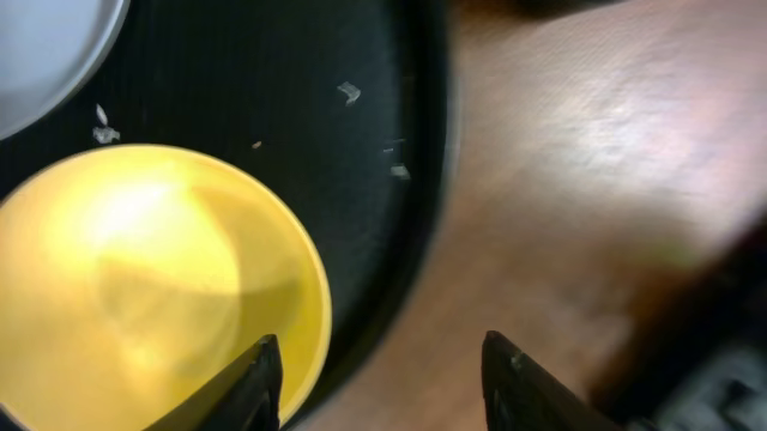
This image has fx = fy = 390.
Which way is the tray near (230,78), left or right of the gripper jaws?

left

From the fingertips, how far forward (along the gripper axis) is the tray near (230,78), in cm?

approx. 10.9 centimeters

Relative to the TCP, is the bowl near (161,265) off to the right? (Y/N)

N

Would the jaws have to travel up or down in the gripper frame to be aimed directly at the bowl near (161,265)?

down

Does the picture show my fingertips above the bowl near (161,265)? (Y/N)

N

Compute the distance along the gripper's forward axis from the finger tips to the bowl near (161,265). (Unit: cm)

approx. 7.7 centimeters

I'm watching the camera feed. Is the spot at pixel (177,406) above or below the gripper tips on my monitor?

below

